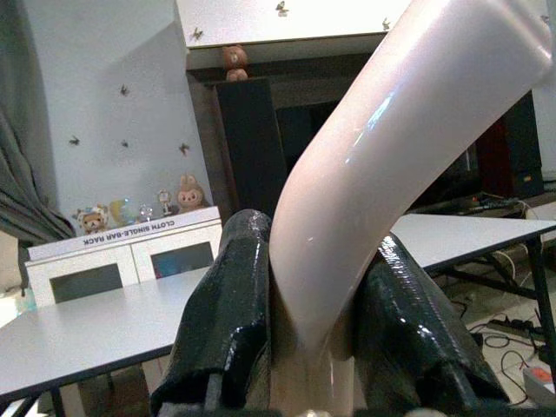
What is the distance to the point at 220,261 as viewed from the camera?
0.07m

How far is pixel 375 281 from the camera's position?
0.211 ft

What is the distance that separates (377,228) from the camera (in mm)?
62

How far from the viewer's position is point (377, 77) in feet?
0.20

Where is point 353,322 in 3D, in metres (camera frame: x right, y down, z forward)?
(0.015, 0.023, 0.069)

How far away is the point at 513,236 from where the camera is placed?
0.88m

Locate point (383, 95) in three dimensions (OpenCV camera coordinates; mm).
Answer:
(18, -18, 60)

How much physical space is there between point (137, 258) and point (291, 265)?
3.933 feet

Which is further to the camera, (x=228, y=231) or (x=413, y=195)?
(x=228, y=231)

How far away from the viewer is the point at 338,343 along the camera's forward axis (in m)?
0.07

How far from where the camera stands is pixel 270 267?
68 mm

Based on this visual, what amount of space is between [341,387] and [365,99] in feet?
0.20

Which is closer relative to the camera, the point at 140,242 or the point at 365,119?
the point at 365,119

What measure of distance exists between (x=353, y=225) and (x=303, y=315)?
20 millimetres

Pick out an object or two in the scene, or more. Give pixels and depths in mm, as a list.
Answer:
- curved cream dustpan handle [391, 156]: 59 mm

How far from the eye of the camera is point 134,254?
1154mm

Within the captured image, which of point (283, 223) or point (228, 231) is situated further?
point (228, 231)

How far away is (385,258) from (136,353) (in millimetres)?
692
